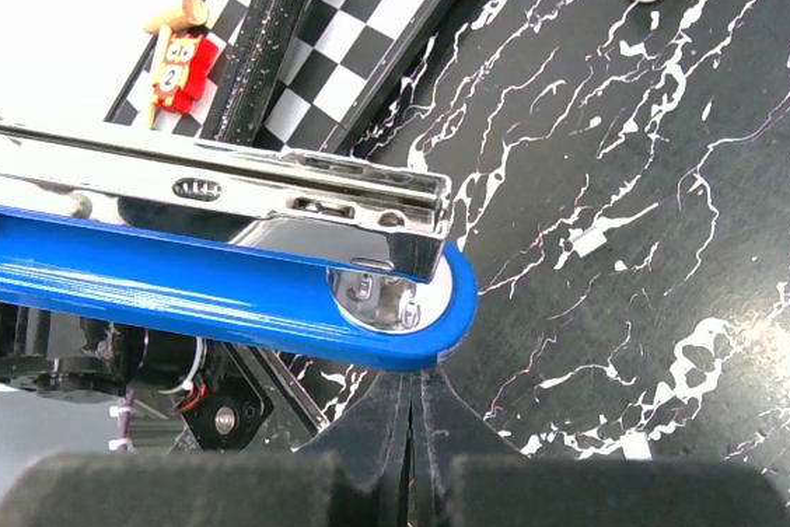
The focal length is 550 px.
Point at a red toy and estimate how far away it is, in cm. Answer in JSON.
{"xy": [188, 60], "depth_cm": 48.7}
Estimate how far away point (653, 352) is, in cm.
28.4
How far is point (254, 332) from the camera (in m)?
0.114
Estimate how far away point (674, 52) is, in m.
0.311
